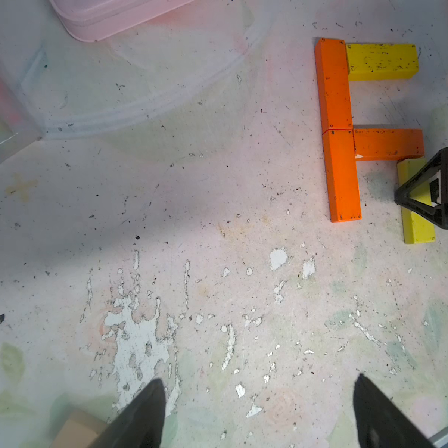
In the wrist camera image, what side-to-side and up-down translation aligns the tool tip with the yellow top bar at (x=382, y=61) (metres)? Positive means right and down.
0.134, -0.127

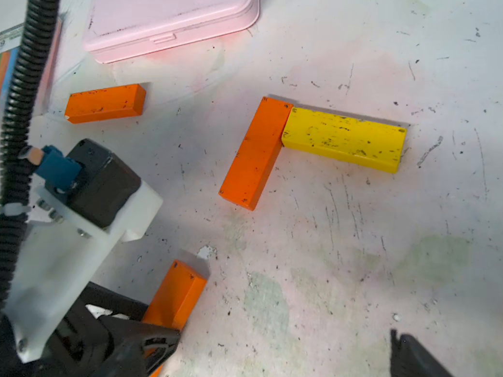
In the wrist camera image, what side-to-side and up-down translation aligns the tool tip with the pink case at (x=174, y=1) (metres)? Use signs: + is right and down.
-0.092, -0.079

